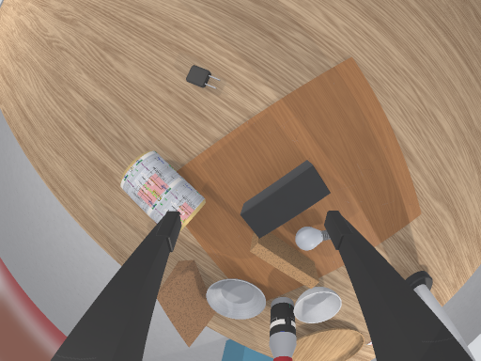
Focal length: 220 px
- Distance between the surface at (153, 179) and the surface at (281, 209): 16.8 cm
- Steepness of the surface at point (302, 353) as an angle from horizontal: 0 degrees
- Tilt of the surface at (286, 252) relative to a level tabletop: 90 degrees
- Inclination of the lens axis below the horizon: 73 degrees
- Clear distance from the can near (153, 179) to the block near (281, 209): 5.1 cm
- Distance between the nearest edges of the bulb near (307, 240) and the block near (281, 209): 3.5 cm
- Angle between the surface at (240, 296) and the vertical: 90 degrees
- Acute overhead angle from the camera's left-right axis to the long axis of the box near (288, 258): 35 degrees
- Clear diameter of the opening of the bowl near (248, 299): 10.3 cm
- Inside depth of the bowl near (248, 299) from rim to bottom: 2.2 cm
